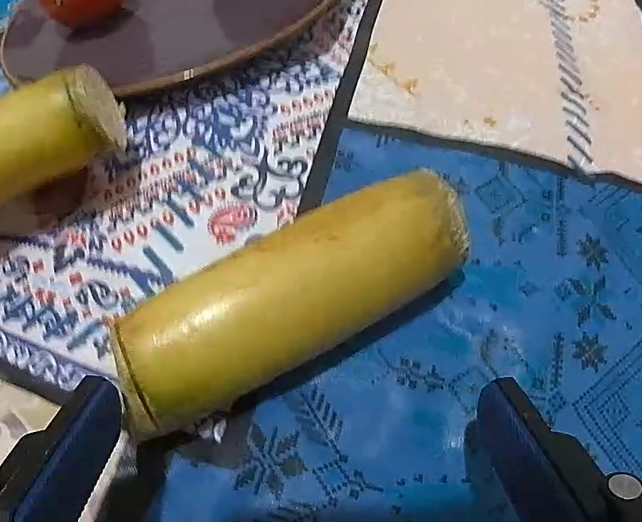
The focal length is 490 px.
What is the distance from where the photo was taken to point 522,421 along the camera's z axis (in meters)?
0.092

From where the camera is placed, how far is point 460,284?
160 mm

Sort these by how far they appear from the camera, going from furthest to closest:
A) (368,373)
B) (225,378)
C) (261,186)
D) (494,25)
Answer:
(494,25)
(261,186)
(368,373)
(225,378)

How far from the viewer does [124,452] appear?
0.128 metres

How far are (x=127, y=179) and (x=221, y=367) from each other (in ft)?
0.305

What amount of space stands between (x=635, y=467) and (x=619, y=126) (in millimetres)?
152

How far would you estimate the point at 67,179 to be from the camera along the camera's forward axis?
177mm

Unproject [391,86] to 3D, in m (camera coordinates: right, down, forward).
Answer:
(0.031, -0.076, 0.206)

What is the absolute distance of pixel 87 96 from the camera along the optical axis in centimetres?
14.2

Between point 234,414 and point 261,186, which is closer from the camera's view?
point 234,414

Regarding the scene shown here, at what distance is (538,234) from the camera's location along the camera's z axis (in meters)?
0.168

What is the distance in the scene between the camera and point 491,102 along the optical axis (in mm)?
201

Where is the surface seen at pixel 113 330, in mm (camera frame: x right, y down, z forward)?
(-55, 18, 121)

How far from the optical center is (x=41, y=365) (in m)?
0.139

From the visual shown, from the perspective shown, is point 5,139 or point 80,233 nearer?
point 5,139

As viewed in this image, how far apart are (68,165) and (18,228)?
0.147ft

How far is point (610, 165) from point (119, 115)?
0.201 metres

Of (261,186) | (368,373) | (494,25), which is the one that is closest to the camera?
(368,373)

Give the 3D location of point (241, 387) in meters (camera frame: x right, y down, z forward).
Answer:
(-0.021, 0.034, 0.128)

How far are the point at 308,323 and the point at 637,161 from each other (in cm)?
16.8

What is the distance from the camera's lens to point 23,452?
0.075 m

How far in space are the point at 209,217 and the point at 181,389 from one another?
0.070m

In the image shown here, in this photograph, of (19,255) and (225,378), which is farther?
(19,255)
